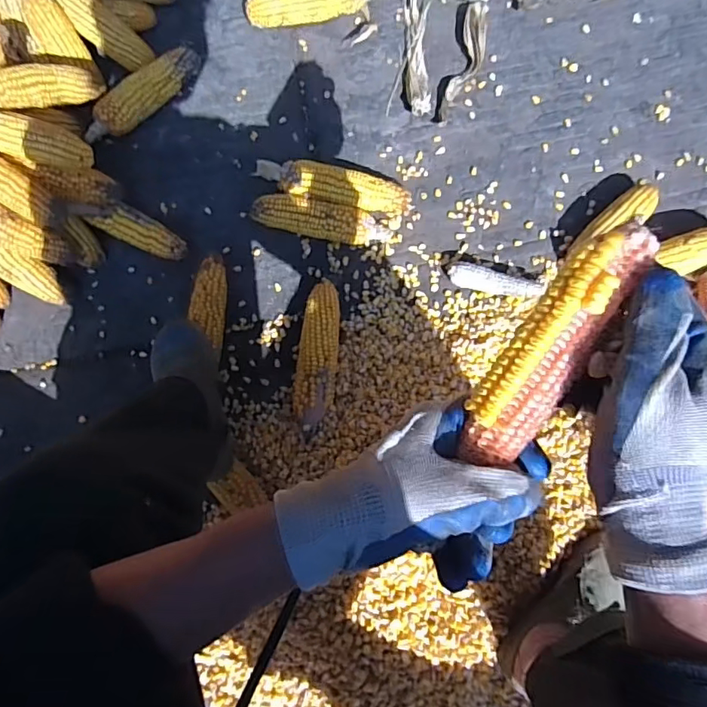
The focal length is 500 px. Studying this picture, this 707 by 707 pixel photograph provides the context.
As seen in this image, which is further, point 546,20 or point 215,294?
point 546,20

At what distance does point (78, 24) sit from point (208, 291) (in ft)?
1.60

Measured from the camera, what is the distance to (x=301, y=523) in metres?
0.23

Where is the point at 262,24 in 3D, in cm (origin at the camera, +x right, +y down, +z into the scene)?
(-15.3, -54.8, 83.1)

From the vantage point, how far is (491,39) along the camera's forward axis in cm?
82.8

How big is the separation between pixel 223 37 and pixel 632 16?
2.209 feet

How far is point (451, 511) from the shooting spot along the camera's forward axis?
23.0 cm

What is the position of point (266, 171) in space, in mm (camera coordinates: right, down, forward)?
(-135, -281, 769)

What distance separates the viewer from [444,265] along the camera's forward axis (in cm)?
77.2

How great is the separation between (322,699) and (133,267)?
0.68 meters

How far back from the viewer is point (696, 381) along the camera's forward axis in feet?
0.74

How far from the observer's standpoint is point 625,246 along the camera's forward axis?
0.826ft

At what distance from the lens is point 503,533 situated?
0.849ft

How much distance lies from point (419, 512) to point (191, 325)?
1.859 ft

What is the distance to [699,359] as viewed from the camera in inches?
9.11

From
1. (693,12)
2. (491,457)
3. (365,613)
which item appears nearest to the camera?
(491,457)

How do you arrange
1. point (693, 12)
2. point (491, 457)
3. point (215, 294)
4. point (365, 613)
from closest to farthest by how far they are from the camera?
1. point (491, 457)
2. point (365, 613)
3. point (215, 294)
4. point (693, 12)

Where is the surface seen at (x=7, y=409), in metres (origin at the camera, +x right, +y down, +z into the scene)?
(-0.547, 0.088, 0.770)

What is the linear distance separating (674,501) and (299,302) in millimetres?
617

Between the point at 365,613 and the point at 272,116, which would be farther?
the point at 272,116

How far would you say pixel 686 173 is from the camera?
77.3 centimetres

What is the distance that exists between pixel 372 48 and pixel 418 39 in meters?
0.08
